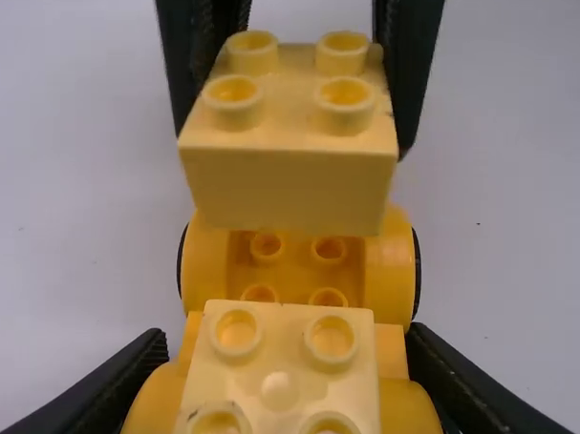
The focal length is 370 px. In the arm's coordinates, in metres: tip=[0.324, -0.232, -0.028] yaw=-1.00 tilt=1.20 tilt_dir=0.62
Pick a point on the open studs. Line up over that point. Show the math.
Open studs: at (298, 270)
Going straight down, the gripper lands at: (284, 346)
Error right in the picture ≈ 0.005 m
Error up in the picture ≈ 0.012 m
Picture right, in the arm's axes = (cos(yaw), sin(yaw)) = (cos(-1.00), sin(-1.00)) = (0.540, -0.841)
Picture up, in the arm's axes = (-sin(yaw), cos(yaw)) = (0.841, 0.540)
Move = error right × picture right + error up × picture up = 0.005 × (0.540, -0.841) + 0.012 × (0.841, 0.540) = (0.013, 0.002) m
Goal = tip + move = (0.324, -0.232) + (0.013, 0.002) = (0.337, -0.230) m
Length of the move = √(0.013² + 0.002²) = 0.013 m
Lined up to begin with (within 0.02 m)? 0.013 < 0.02, so yes
